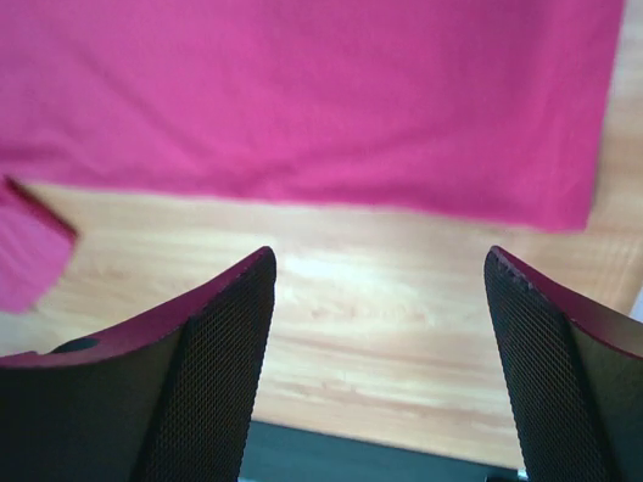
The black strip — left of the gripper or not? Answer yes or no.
Yes
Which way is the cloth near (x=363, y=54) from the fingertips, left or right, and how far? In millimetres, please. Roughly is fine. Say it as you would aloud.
Left: nine millimetres
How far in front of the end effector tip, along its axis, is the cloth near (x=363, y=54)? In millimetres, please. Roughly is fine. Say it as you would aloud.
One hundred sixteen millimetres
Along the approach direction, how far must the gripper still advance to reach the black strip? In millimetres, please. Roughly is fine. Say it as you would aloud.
Twenty-one millimetres
